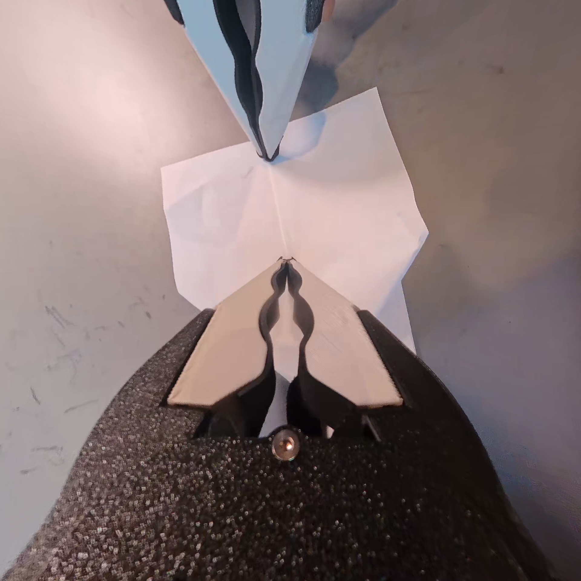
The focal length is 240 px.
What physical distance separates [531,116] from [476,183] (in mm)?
47

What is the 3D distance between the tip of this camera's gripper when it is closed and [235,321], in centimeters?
6.9

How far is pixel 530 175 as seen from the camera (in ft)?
0.450

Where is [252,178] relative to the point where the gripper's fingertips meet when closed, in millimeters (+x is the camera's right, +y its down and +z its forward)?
(-25, -59, 7)

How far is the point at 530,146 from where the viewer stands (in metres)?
0.138

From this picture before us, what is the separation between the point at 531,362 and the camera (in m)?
0.133

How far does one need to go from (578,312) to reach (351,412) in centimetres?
15.6

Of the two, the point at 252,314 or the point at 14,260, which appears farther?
the point at 14,260

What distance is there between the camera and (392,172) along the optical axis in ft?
0.485

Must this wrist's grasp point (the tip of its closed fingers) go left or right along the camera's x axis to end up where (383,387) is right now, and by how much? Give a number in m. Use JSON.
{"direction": "right", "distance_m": 0.026}

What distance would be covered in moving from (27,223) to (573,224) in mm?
354

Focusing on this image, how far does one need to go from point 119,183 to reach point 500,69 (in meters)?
0.251

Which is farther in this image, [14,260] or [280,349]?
[14,260]

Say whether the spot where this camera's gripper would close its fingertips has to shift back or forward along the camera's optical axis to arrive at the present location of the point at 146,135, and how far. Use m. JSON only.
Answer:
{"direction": "forward", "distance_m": 0.019}

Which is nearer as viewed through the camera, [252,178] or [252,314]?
[252,314]

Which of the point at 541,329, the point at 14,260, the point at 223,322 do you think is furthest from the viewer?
the point at 14,260

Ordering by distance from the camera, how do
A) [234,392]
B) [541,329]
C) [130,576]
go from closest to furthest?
1. [130,576]
2. [234,392]
3. [541,329]

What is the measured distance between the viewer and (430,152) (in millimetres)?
145

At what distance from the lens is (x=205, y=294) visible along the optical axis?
0.528 feet

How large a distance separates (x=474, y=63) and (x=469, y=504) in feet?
0.699

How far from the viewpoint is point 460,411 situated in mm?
63

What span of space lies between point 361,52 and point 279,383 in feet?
0.702

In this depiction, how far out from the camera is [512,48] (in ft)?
0.463

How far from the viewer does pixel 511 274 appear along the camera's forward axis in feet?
0.448

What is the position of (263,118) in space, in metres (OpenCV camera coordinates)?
(-0.014, -0.091, 0.129)

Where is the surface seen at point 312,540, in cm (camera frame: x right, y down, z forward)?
(0.4, 4.1, 4.0)

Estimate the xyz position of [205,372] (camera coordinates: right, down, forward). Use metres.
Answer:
(-0.025, 0.024, 0.072)
